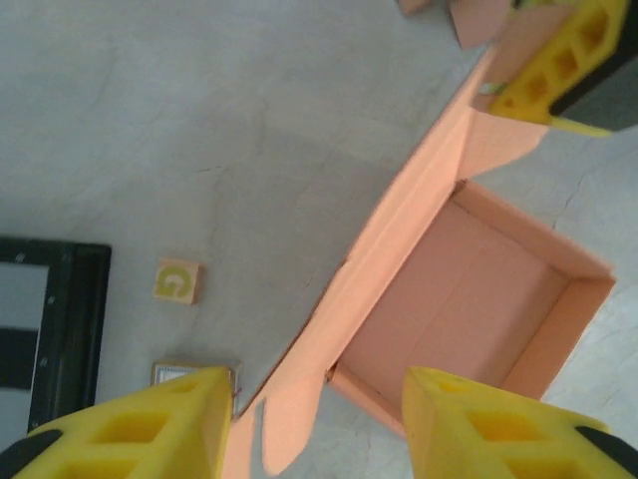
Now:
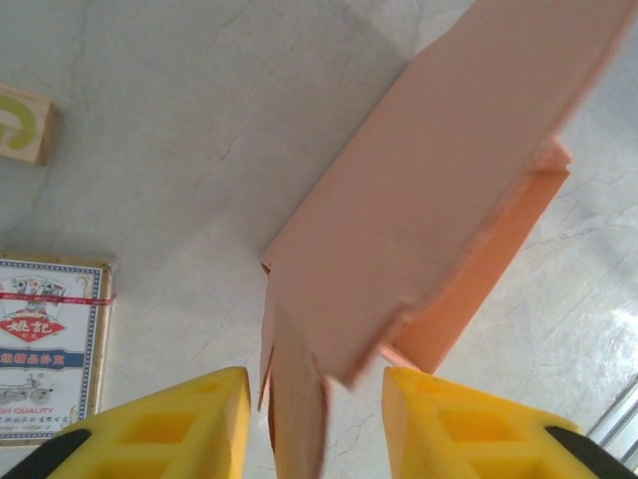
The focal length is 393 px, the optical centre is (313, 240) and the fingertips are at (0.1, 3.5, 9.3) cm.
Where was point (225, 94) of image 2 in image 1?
[306, 239]
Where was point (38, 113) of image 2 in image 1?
[192, 273]
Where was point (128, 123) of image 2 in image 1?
[244, 269]
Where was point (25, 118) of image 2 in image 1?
[185, 277]
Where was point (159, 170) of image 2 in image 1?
[265, 298]
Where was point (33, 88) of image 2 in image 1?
[189, 256]
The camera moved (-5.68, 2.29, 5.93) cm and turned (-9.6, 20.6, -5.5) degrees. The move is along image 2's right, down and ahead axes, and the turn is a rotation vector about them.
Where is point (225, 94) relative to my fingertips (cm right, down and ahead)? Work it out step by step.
In image 1: (306, 239)
Lens distortion: small
With the camera's turn undone = (306, 239) rotated by (9.6, -20.6, 5.5) degrees = (159, 161)
Disparity in y = 161 - 94 = 67 px
Pixels from centre = 161 - 240 = -79 px
Depth = (focal length * move down - pixels from centre * move ahead) / disparity = (393 * 2.29 - (-79) * 5.93) / 67 = (899.97 - (-468.47)) / 67 = 1368.44 / 67 = 20.4 cm
Right of the camera = (x - centre x) * depth / focal length = (225 - 313) * 20.4 / 393 = -4.6 cm
Down from the camera = (y - centre y) * depth / focal length = (94 - 240) * 20.4 / 393 = -7.6 cm
From the fingertips = (right, down, depth) - fingertips = (-4.6, -7.6, 20.4) - (0.1, 3.5, 9.3) = (-4.7, -11.1, 11.1) cm
Between the fingers? no
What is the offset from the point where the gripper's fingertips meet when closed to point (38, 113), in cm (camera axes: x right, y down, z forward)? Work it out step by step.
In image 1: (192, 273)
Lens distortion: small
With the camera's turn undone = (192, 273) rotated by (9.6, -20.6, 5.5) degrees = (8, 184)
Disparity in y = 184 - 113 = 71 px
Pixels from centre = 184 - 240 = -56 px
Depth = (focal length * move down - pixels from centre * move ahead) / disparity = (393 * 2.29 - (-56) * 5.93) / 71 = (899.97 - (-332.08)) / 71 = 1232.05 / 71 = 17.4 cm
Right of the camera ~ -12.4 cm
Down from the camera ~ -5.7 cm
From the fingertips = (right, down, depth) - fingertips = (-12.4, -5.7, 17.4) - (0.1, 3.5, 9.3) = (-12.5, -9.2, 8.1) cm
Between the fingers? no
